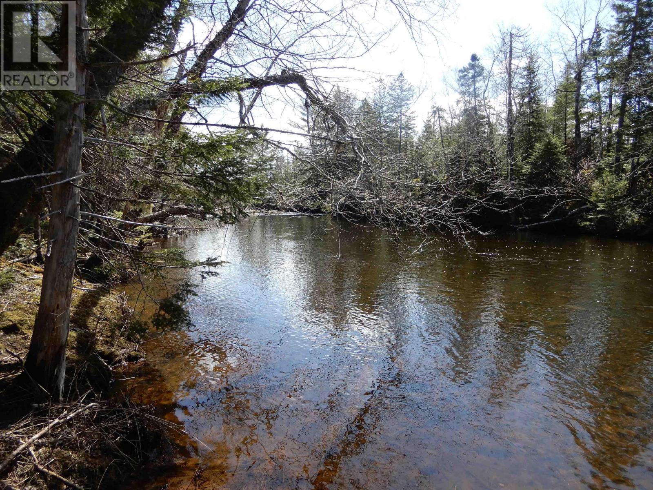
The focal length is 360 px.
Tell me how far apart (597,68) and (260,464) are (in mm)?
26442

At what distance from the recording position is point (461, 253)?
14.4m

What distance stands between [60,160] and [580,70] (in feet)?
80.9

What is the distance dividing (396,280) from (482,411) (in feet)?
20.7

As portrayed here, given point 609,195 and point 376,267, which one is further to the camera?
point 609,195

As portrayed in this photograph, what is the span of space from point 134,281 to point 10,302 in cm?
489

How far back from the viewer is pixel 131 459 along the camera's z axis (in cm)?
330

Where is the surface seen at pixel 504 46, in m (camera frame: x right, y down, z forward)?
(10.90, -12.18, 22.17)

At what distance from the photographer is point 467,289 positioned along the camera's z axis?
32.3 ft

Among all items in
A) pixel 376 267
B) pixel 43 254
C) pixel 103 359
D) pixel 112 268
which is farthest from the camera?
pixel 376 267

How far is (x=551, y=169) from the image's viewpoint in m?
19.4

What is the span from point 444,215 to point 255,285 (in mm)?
7316

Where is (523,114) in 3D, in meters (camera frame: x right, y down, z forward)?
(12.45, -8.24, 22.84)

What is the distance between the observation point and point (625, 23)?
1852 cm

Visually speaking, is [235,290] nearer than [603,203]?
Yes

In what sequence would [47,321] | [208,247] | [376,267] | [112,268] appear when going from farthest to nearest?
[208,247] > [376,267] > [112,268] > [47,321]

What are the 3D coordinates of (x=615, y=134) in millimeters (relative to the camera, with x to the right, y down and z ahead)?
(12325, -4723, 15406)

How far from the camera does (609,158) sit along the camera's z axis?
17.0 meters

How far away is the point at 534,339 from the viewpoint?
22.2 ft

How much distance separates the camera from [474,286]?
33.3 ft

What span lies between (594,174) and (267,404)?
20660 millimetres

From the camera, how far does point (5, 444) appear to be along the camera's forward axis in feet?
8.88

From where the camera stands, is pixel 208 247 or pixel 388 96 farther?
pixel 208 247
